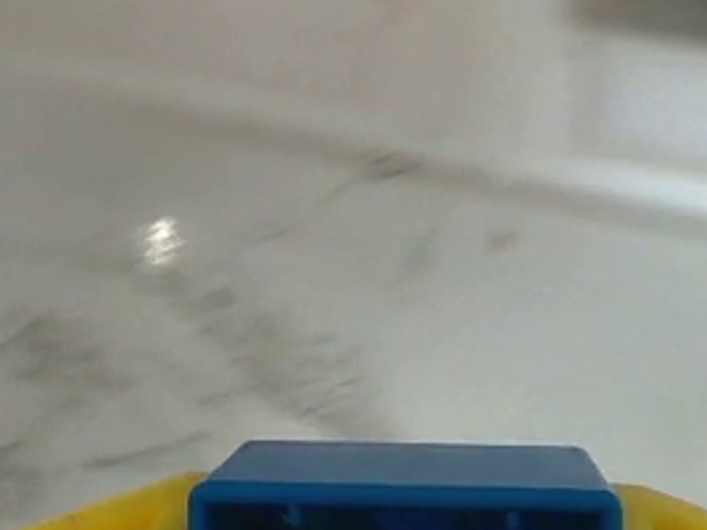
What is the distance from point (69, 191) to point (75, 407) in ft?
0.147

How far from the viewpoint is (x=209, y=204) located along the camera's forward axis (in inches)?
8.45

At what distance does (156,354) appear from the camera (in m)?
0.213

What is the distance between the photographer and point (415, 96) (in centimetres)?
16.6

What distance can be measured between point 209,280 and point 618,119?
93 millimetres

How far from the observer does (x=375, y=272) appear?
204mm

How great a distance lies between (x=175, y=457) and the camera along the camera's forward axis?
21.0 cm

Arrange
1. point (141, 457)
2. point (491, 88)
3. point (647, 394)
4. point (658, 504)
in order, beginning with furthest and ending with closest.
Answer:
1. point (141, 457)
2. point (647, 394)
3. point (491, 88)
4. point (658, 504)

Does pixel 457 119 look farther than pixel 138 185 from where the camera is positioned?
No

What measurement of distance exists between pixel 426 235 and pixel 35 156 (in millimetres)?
88

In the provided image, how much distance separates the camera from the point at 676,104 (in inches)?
5.96

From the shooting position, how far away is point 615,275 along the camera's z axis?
0.192 metres

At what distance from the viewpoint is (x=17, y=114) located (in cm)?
22.9

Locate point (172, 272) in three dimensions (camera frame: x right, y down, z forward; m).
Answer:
(-0.037, 0.001, 0.215)

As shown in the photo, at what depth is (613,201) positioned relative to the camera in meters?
0.194

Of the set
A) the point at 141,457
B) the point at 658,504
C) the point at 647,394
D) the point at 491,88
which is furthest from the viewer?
the point at 141,457

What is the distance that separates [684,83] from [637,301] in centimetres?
5.3

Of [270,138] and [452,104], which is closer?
[452,104]

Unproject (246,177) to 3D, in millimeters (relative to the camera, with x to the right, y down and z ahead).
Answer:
(-22, -18, 213)

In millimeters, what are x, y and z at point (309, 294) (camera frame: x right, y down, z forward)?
(-8, 5, 207)

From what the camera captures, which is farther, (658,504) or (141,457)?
(141,457)

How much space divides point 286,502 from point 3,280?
0.527 ft

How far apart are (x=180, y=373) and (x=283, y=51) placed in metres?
0.073
